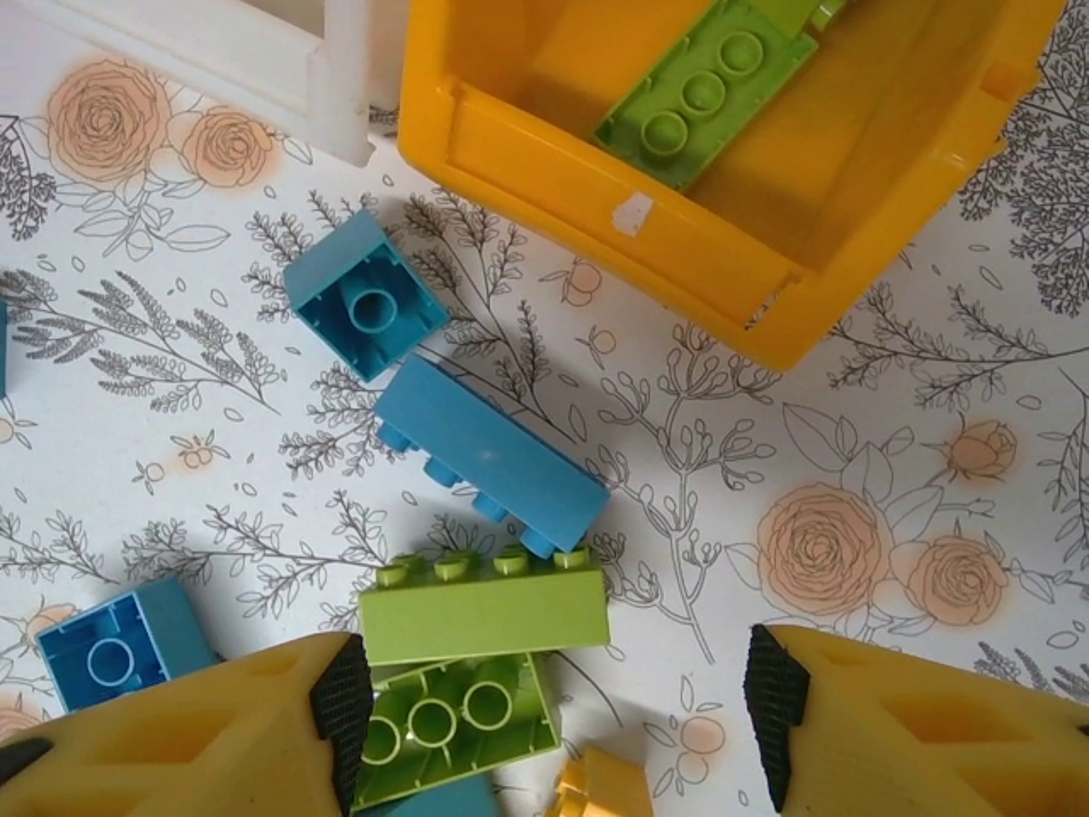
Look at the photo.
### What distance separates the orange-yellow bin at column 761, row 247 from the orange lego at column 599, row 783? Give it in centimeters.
It's about 14.5 cm.

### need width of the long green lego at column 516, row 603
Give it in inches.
Close to 1.0 in.

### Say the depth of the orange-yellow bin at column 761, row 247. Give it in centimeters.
It's about 15.7 cm away.

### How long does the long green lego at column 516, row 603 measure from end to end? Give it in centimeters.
About 6.2 cm, I think.

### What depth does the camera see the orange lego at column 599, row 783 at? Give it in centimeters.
It's roughly 17.8 cm from the lens.

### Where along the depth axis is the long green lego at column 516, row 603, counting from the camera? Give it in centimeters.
16.9 cm.

